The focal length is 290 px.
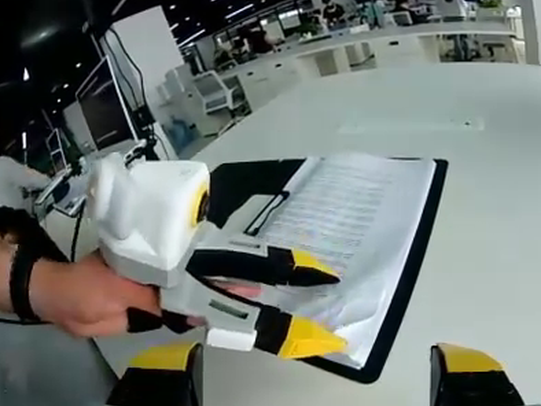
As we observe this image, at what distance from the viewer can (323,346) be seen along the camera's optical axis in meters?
0.18

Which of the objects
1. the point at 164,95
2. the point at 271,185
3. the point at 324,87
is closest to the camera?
the point at 271,185

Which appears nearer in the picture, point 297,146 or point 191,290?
point 191,290

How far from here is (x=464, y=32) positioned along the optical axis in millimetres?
1579

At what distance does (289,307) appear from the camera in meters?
0.25

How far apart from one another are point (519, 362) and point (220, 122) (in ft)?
12.14

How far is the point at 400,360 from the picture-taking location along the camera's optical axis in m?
0.18

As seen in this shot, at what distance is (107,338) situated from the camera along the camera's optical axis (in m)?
0.33

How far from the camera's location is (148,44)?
12.900 ft

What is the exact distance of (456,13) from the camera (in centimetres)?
290.5

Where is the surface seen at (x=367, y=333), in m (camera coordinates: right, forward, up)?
(0.074, 0.202, -0.103)

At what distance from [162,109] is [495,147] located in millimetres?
4497

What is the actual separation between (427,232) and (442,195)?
6.9 centimetres

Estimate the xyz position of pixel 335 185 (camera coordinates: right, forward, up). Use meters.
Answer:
(0.087, 0.382, 0.024)

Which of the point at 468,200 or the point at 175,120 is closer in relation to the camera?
the point at 468,200

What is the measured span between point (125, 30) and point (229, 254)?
5.02 metres

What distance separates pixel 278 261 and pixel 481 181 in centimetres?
27.2

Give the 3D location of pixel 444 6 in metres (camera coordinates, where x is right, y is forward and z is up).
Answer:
(2.400, 2.985, 3.024)

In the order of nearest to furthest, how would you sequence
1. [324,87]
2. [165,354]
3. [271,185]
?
[165,354] → [271,185] → [324,87]

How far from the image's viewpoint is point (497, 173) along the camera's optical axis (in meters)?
0.29

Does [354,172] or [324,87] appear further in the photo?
[324,87]

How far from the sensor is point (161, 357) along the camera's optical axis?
88 mm

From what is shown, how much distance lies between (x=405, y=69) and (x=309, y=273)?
0.92 metres
